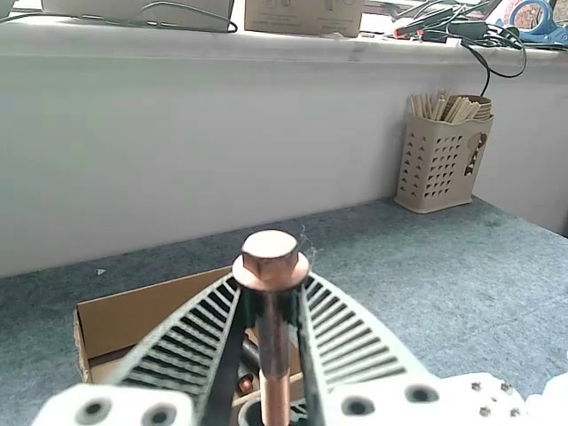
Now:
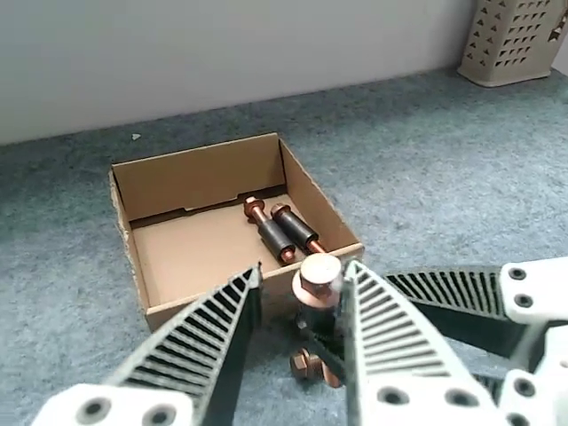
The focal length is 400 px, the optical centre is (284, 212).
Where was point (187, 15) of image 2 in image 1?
[155, 165]
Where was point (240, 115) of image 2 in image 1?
[202, 247]
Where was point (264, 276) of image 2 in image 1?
hidden
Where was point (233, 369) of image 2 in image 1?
on the gripper
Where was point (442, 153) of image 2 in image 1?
[385, 274]
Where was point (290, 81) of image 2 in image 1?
[247, 214]
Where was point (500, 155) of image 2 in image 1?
[436, 274]
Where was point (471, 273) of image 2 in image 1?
hidden
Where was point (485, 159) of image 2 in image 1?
[424, 278]
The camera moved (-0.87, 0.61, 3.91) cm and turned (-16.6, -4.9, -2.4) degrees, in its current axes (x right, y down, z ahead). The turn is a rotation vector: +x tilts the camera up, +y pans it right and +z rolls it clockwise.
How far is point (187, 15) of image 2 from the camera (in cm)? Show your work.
Same point in image 1: (155, 165)
Lens distortion: small
Without the rotation = (155, 165) rotated by (16.6, 4.9, 2.4) degrees = (188, 37)
Disparity in y = 37 - 15 = 22 px
Pixels from centre = 37 - 212 = -175 px
Depth = (focal length · move down - pixels from centre · move ahead) / disparity = (400 · 0.61 - (-175) · 3.91) / 22 = (244 - (-684.25)) / 22 = 928.25 / 22 = 42.2 cm
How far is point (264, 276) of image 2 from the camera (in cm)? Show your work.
Same point in image 1: hidden, so can't triangulate
Estimated depth ≈ 25.6 cm
